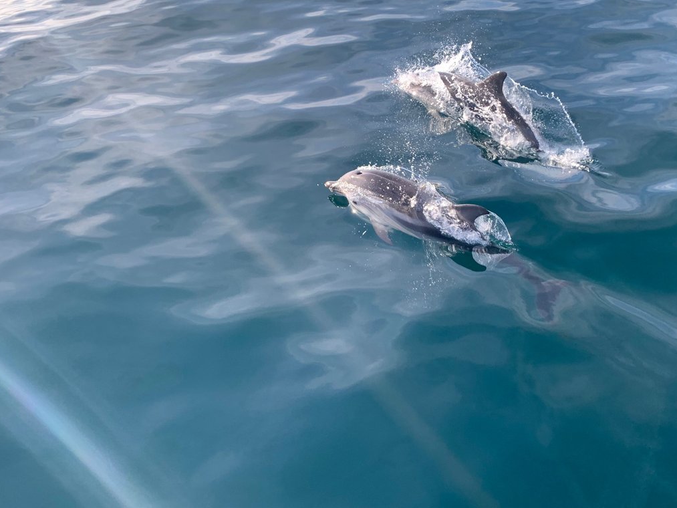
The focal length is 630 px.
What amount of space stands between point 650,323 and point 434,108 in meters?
5.32

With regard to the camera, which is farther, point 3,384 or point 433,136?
point 433,136

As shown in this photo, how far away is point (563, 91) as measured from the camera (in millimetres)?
10125

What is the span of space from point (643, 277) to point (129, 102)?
8.55 meters

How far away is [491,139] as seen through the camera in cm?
919

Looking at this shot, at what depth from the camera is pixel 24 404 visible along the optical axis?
232 inches

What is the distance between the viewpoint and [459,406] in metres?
5.42

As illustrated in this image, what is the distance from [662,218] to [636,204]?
1.34 ft

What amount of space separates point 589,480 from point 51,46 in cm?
1328

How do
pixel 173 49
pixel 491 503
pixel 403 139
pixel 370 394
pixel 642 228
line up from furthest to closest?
pixel 173 49 > pixel 403 139 > pixel 642 228 > pixel 370 394 > pixel 491 503

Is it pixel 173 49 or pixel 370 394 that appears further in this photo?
pixel 173 49

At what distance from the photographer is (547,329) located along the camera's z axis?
6.02 m

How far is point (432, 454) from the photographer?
5080mm

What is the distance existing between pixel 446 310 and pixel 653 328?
6.49ft

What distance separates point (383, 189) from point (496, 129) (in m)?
2.62

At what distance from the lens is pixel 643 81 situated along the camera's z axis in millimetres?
10270

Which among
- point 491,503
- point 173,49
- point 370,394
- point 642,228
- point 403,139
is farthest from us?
point 173,49

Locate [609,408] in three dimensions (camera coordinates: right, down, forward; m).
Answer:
(2.29, 1.30, 5.24)

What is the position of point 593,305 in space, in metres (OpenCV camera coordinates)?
(2.55, 0.52, 6.21)

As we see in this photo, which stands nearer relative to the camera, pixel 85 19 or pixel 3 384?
pixel 3 384

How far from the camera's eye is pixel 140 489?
5102mm

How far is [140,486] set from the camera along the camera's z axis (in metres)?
5.12

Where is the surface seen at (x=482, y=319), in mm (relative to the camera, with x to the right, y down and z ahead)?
(1438, 648, 6226)
